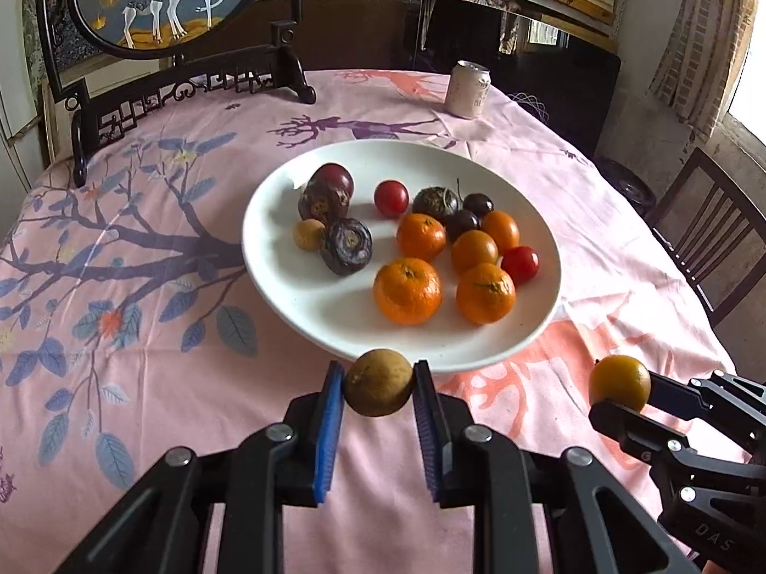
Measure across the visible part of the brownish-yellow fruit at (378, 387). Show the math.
Real span ≈ 2.4 cm
Edge pixels: (378, 349), (378, 416)
Apparent span = 416 - 349 = 67 px
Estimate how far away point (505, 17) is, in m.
0.890
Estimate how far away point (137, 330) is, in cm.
20.2
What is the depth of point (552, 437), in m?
0.188
